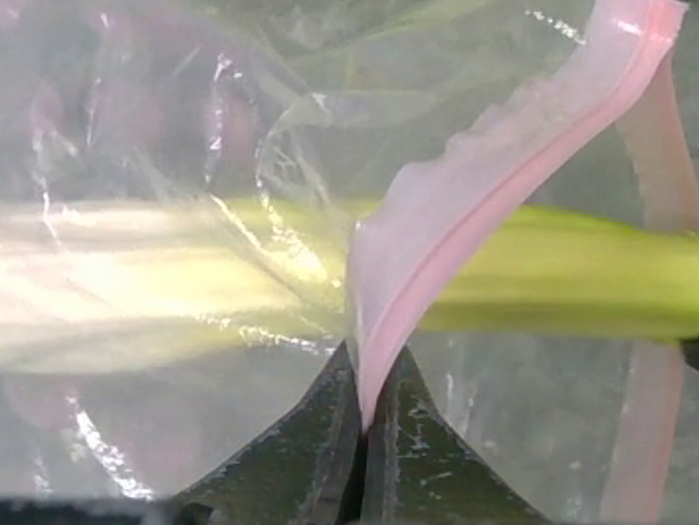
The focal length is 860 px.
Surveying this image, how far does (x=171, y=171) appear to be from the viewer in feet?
1.076

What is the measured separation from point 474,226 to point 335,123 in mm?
186

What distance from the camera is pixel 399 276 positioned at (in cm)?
13.3

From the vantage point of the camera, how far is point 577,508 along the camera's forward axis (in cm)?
30.8

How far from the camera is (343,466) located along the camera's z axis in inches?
3.61

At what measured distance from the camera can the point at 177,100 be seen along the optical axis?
32.9cm

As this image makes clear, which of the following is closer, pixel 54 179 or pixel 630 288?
pixel 630 288

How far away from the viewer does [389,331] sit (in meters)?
0.127

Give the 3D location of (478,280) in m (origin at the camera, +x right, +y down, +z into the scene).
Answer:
(0.029, 0.004, 0.187)

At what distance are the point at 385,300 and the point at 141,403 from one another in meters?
0.200

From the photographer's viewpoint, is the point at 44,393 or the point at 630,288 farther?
the point at 44,393

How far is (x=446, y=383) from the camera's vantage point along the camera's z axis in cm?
31.6

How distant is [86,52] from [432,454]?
28.2cm

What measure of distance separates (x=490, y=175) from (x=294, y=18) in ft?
0.685

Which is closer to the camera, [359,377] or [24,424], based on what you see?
[359,377]

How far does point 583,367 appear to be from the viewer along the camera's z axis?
1.024ft

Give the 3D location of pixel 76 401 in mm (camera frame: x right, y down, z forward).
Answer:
(-96, 49, 310)

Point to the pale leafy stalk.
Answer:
(92,290)
